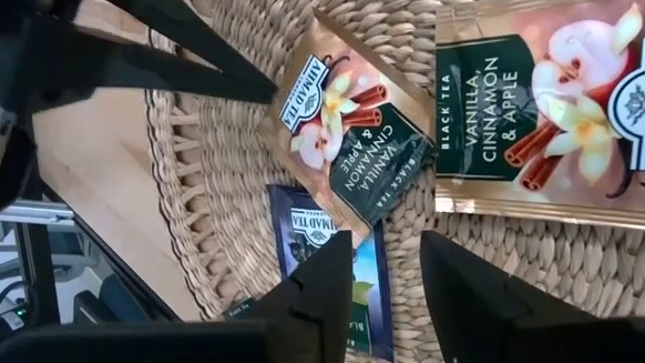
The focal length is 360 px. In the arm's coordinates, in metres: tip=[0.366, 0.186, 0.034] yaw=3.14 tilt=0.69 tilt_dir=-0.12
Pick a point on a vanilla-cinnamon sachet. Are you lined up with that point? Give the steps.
Vanilla-cinnamon sachet: pixel (571, 77)
Going straight down, the gripper lands at: (439, 217)
Offset right in the picture ≈ 0.035 m
Offset up in the picture ≈ 0.049 m
Picture right, in the arm's axes = (cos(yaw), sin(yaw)) = (cos(3.14), sin(3.14)) = (-1.000, 0.002)
Picture up, in the arm's axes = (-sin(yaw), cos(yaw)) = (-0.002, -1.000)
Move = offset right · picture right + offset up · picture up = 0.035 · (-1.000, 0.002) + 0.049 · (-0.002, -1.000) = (-0.035, -0.049) m
Target = tip + move = (0.366, 0.186) + (-0.035, -0.049) = (0.331, 0.137) m
Length of the move = √((-0.035)² + (-0.049)²) = 0.060 m
Lined up (within 0.02 m)? 0.060 ≥ 0.02, so no
